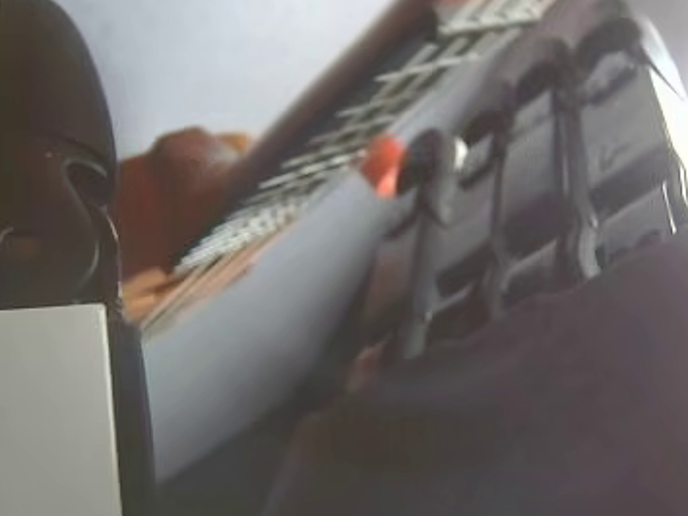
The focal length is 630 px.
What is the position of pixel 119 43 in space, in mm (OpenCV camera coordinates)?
(-66, -64, 191)

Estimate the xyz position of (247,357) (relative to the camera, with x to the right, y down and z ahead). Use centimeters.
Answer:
(-7.4, 7.7, 50.5)

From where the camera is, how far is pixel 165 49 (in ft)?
0.67

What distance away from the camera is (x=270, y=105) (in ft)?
0.85

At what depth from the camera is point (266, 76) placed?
9.61 inches

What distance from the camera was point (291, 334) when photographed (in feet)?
1.80

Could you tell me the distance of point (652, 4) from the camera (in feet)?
0.98

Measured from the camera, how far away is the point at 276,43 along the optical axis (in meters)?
0.23

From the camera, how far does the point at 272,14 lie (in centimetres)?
21.9

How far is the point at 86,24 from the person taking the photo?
18.0 centimetres

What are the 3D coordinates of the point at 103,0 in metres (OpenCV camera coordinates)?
(-0.066, -0.071, 0.177)

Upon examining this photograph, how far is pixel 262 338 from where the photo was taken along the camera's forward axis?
49.9cm
